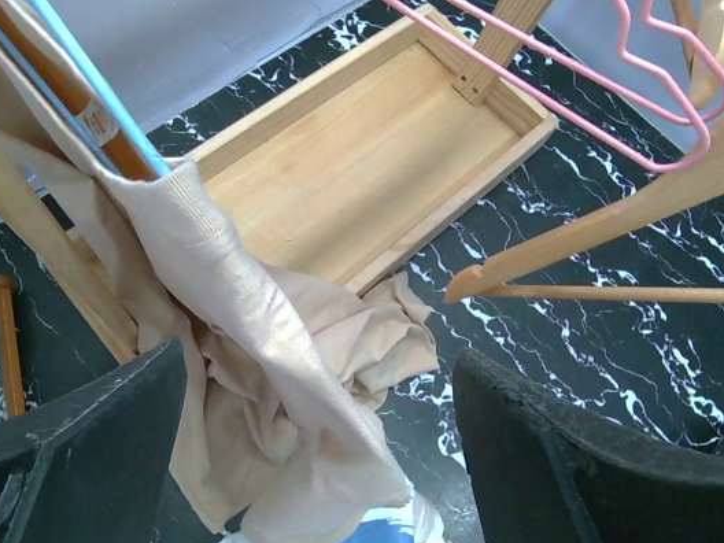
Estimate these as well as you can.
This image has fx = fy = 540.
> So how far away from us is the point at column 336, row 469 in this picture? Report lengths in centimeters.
22.1 centimeters.
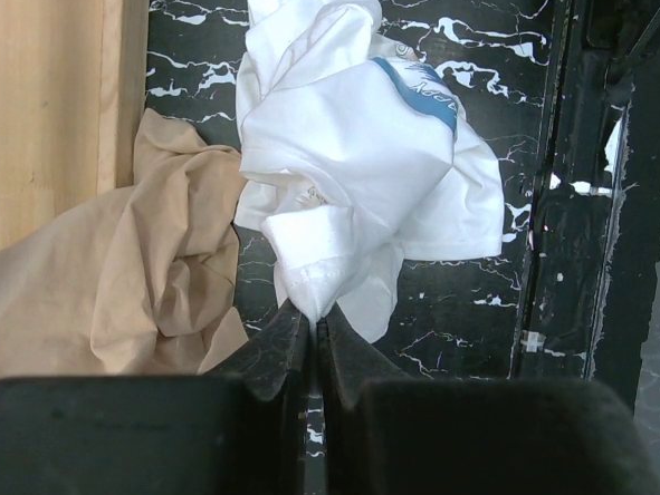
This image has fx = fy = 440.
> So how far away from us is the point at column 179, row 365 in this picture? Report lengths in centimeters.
39.0 centimeters.
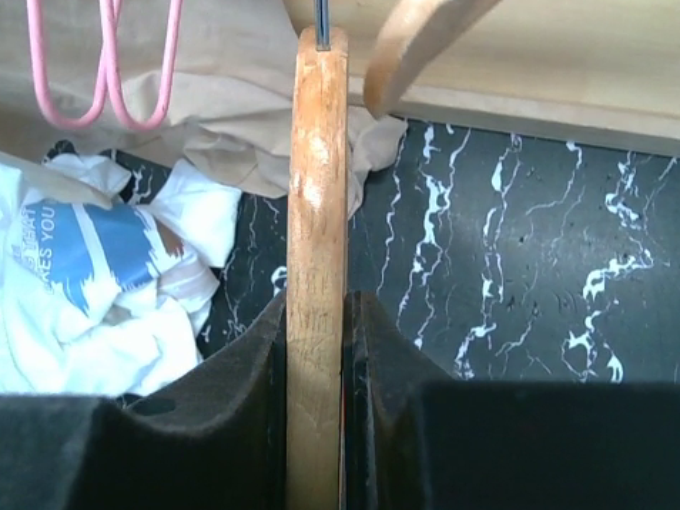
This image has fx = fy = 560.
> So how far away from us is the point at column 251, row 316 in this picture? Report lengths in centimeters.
56.2 centimeters.
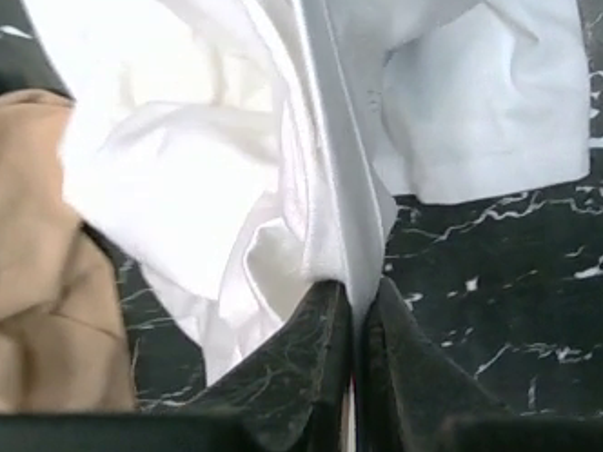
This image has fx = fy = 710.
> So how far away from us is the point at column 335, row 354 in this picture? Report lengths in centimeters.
10.5 centimeters.
